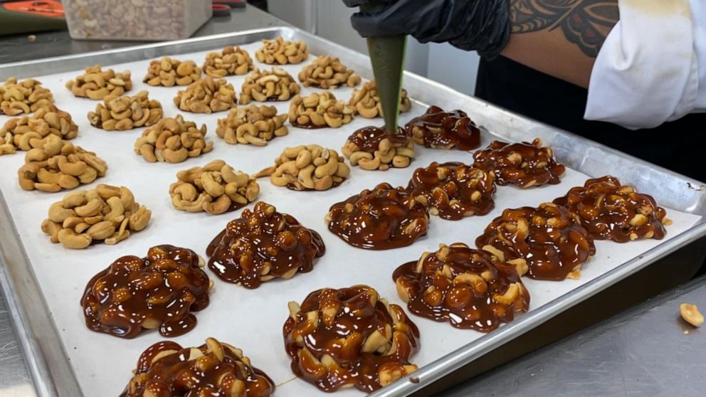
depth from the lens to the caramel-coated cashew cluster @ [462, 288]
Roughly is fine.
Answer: 59 centimeters
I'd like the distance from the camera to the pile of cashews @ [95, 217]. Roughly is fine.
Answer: 66 centimeters
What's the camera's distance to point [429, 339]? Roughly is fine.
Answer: 58 centimeters
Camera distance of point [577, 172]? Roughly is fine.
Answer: 75 centimeters
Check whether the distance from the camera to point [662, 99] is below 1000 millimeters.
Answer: yes
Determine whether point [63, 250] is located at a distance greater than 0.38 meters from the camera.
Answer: yes
